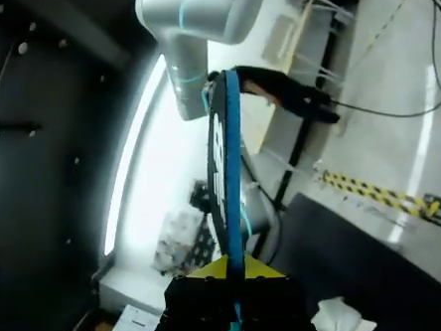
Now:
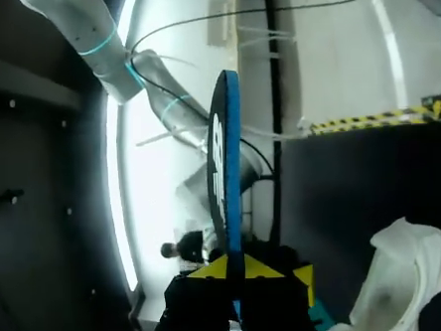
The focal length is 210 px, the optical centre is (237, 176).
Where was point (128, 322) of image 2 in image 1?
[89, 282]
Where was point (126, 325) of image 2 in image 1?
[87, 285]
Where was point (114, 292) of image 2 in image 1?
[88, 250]
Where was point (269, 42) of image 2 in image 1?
[317, 78]
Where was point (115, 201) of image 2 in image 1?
[124, 168]
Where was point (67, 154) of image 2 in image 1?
[94, 108]
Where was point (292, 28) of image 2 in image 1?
[343, 73]
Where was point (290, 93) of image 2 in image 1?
[318, 133]
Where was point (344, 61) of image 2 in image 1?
[376, 128]
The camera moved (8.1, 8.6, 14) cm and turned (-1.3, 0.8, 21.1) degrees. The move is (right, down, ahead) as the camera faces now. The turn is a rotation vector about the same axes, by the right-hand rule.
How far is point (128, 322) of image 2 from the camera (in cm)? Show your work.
In image 1: (89, 282)
Lens distortion: too large to triangulate
Depth by eye ≈ 272.7 cm
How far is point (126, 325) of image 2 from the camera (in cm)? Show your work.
In image 1: (87, 285)
Lens distortion: too large to triangulate
Depth by eye ≈ 270.1 cm
